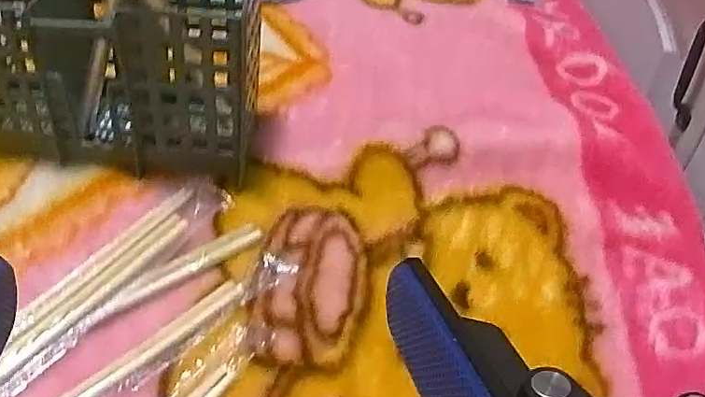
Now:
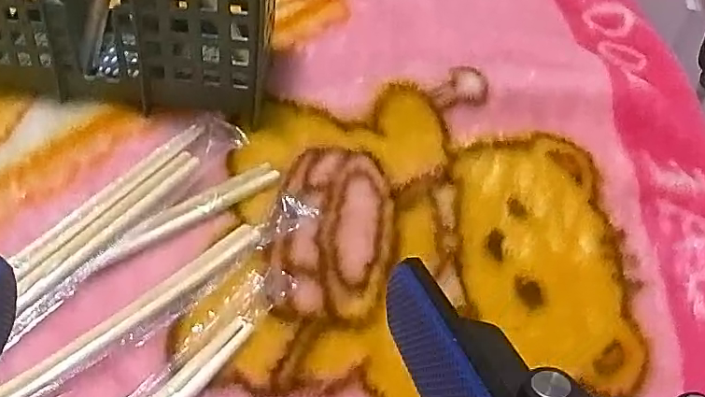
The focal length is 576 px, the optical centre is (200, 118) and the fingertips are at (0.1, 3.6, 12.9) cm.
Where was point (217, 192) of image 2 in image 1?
[204, 251]
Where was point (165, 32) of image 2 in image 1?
[156, 104]
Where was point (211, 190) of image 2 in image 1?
[199, 249]
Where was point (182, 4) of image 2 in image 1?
[171, 78]
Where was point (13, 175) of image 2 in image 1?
[17, 234]
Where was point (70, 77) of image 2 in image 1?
[69, 143]
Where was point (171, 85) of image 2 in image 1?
[162, 152]
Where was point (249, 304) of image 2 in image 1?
[233, 352]
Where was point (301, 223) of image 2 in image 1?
[281, 279]
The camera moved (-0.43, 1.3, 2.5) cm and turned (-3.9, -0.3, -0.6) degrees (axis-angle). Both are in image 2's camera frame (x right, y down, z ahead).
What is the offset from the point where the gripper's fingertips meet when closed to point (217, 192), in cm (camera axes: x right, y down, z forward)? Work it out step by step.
Match in image 1: (204, 251)
Lens distortion: too large to triangulate
Depth by eye: about 25.5 cm
Right of the camera = (x - centre x) * depth / focal length = (217 - 200) * 25.5 / 576 = 0.8 cm
Down from the camera = (y - centre y) * depth / focal length = (192 - 118) * 25.5 / 576 = 3.3 cm
From the fingertips = (right, down, depth) - fingertips = (0.8, 3.3, 25.5) - (0.1, 3.6, 12.9) = (0.7, -0.3, 12.6) cm
Between the fingers? no
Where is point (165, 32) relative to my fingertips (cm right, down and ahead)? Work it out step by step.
Match in image 1: (156, 104)
Lens distortion: small
With the camera's turn undone = (156, 104) rotated by (3.9, 0.3, 0.6) degrees = (159, 64)
Shift in y = 64 - 32 = 32 px
Pixels from centre = 64 - 118 = -54 px
Depth = (focal length * move down - pixels from centre * move ahead) / shift = (576 * 1.3 - (-54) * 2.5) / 32 = (748.8 - (-135)) / 32 = 883.8 / 32 = 27.6 cm
Right of the camera = (x - centre x) * depth / focal length = (165 - 200) * 27.6 / 576 = -1.7 cm
Down from the camera = (y - centre y) * depth / focal length = (32 - 118) * 27.6 / 576 = -4.1 cm
From the fingertips = (right, down, depth) - fingertips = (-1.7, -4.1, 27.6) - (0.1, 3.6, 12.9) = (-1.8, -7.7, 14.7) cm
Between the fingers? no
